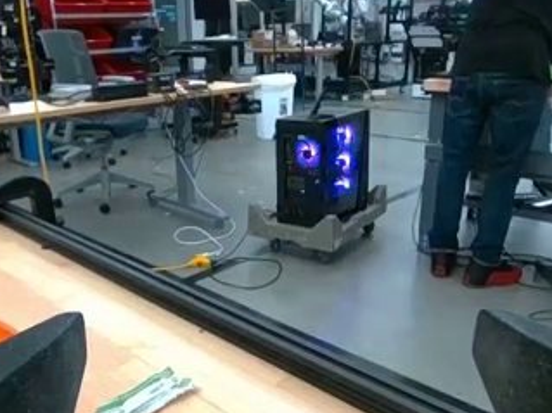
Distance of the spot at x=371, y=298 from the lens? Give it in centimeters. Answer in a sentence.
The camera sees the spot at x=371, y=298 at a depth of 210.2 centimeters.
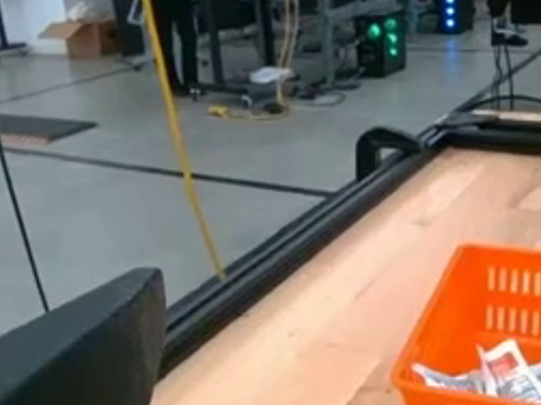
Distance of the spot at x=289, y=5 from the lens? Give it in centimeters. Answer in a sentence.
The camera sees the spot at x=289, y=5 at a depth of 376.0 centimeters.
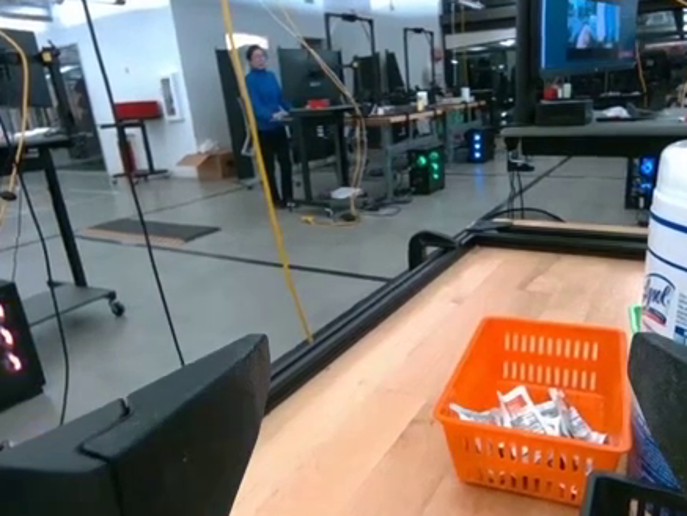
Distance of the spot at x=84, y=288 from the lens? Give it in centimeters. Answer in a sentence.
The camera sees the spot at x=84, y=288 at a depth of 249.6 centimeters.
